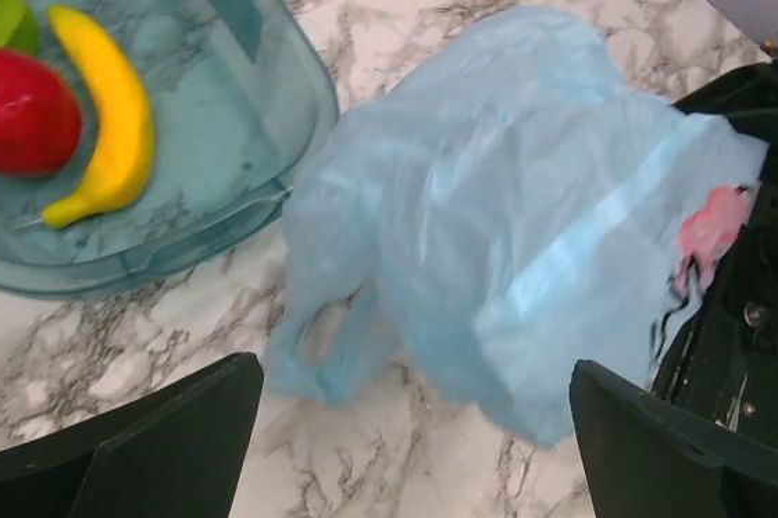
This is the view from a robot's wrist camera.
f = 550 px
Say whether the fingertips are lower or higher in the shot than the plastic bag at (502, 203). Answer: Lower.
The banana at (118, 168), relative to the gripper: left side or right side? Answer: Left.
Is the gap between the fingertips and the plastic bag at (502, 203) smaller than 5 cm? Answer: No.
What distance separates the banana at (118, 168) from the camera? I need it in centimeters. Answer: 35.6 cm.
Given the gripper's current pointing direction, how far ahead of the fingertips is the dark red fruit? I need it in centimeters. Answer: 21.1 cm.
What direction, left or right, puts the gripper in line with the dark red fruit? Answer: Left.
